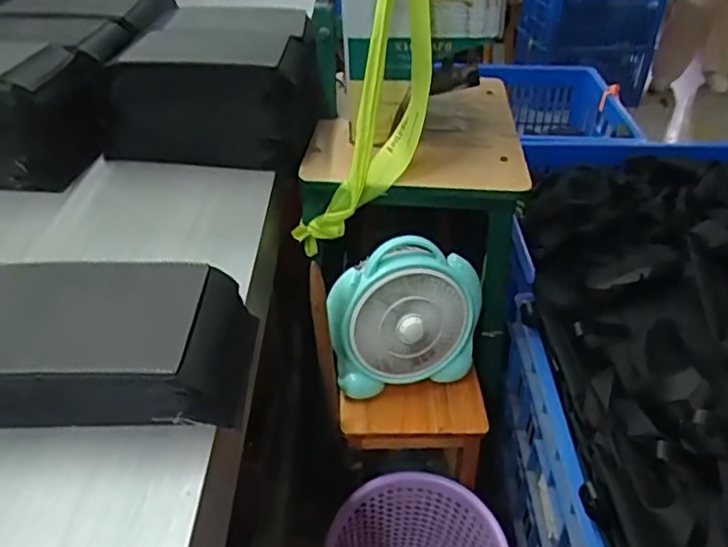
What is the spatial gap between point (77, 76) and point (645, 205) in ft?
3.918

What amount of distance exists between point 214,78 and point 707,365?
0.744 m

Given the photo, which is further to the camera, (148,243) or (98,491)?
(148,243)

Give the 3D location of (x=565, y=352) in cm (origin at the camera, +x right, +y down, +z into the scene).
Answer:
(29.5, 11.6, 91.1)

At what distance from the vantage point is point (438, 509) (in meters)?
1.026

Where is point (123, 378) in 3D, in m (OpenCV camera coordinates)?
(-0.193, 0.084, 0.501)

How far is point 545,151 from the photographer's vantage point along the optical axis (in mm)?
1528

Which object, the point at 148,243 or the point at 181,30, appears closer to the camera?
the point at 148,243

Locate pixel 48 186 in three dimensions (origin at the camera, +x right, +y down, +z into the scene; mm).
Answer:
(-445, -122, 878)

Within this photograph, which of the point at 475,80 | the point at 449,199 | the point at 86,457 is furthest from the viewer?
the point at 475,80

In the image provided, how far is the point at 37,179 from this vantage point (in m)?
0.867

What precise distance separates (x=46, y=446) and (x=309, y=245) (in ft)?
1.690

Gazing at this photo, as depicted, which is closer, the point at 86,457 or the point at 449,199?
the point at 86,457

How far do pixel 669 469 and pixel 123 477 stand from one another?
56.6 centimetres

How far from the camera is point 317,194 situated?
922 millimetres

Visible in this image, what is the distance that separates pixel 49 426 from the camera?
1.760ft

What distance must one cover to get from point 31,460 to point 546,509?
71.9 cm

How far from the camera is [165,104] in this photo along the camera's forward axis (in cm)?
86.9

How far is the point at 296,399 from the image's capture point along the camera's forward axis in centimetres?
109.4

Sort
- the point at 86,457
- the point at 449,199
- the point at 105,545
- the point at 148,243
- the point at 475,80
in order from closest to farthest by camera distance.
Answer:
the point at 105,545 → the point at 86,457 → the point at 148,243 → the point at 449,199 → the point at 475,80

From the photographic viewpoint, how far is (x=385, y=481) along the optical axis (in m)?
0.984

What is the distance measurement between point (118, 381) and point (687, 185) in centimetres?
129.0

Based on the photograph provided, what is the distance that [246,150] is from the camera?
3.002ft
